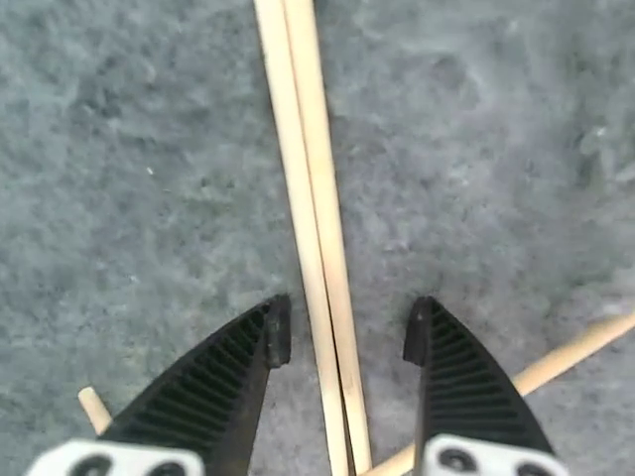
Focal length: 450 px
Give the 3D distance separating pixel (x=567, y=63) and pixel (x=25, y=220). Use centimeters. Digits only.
13.4
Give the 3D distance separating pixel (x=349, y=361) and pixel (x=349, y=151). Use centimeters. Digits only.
6.0
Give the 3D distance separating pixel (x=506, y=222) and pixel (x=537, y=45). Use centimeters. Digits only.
4.1
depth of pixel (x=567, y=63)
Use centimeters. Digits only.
10.0
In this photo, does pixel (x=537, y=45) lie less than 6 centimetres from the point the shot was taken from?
No
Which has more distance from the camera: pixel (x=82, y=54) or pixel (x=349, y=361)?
pixel (x=349, y=361)
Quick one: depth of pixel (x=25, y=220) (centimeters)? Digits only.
11.2
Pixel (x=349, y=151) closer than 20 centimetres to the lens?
Yes
